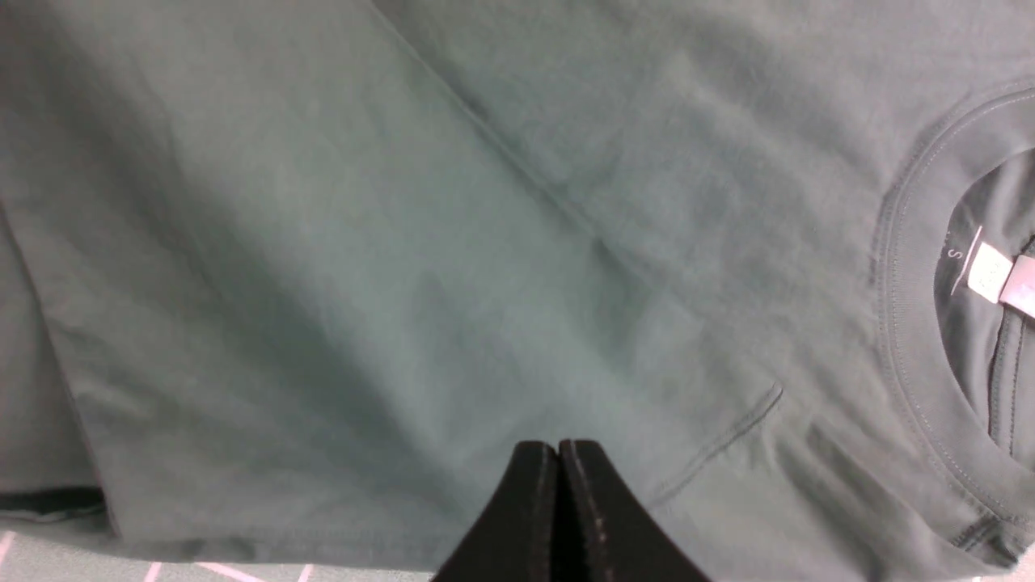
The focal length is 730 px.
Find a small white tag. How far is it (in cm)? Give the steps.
Pixel: (990, 267)
Edge pixels: (980, 294), (998, 250)
Apparent span = √((998 - 980)² + (294 - 250)²) = 48 px
Physical span ≈ 2.0 cm
Distance from the camera = focal length × physical span / apparent span = 730 × 2.0 / 48 = 30.4 cm
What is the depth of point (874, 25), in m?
0.296
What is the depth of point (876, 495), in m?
0.285
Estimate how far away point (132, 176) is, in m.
0.254
